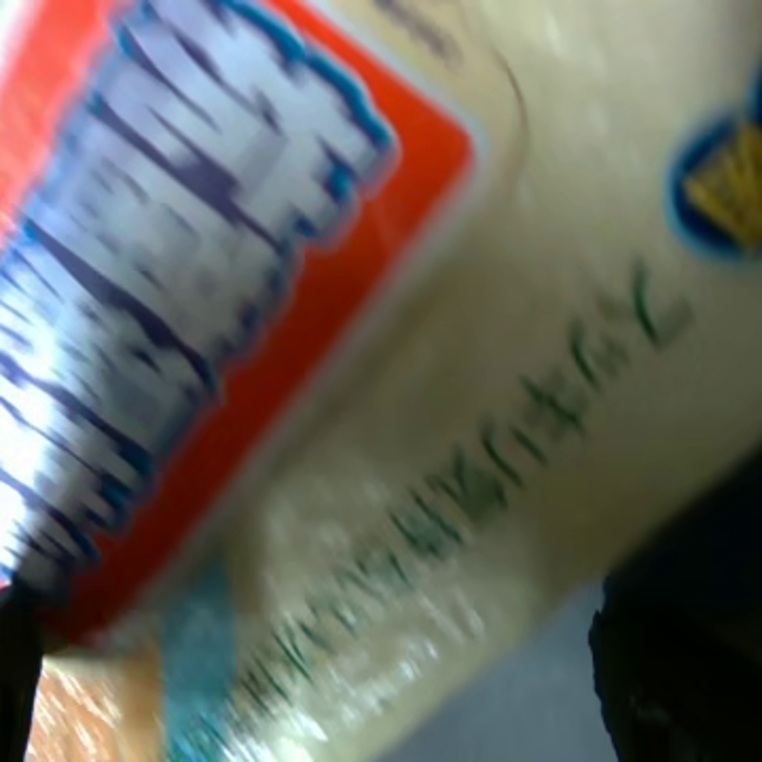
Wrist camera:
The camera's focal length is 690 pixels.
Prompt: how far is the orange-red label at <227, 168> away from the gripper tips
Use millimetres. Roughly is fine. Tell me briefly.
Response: About 62mm from the orange-red label at <227, 168>.

